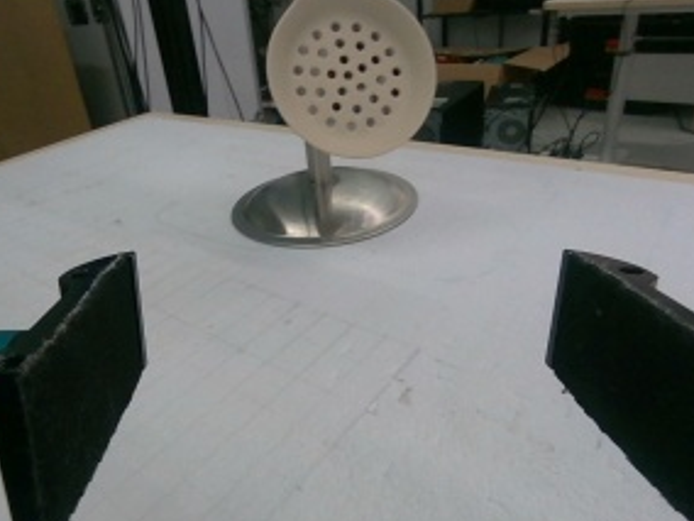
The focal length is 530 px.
Prompt: Can you tell how far point <399, 221> is from the camera? Answer in a sentence.
Response: It's about 15.1 in away.

Prompt: Figure out whether point <636, 451> or point <538, 280> is nearer the camera. Answer in a sentence.
Response: The nearer one is point <636, 451>.

Prompt: Given 4 in, is point <289, 387> nearer the camera than that? (yes/no)
Response: no

Prompt: Does point <570, 267> appear deeper in the image than point <389, 125>? (yes/no)
Response: no

Prompt: Depth reading at point <445, 130>? Answer in a sentence.
Response: It's 69.5 in away.

Prompt: How far would I have to move to get from point <538, 280> to point <389, 125> in a straight line? Answer in a sentence.
Response: It's about 4.8 in.

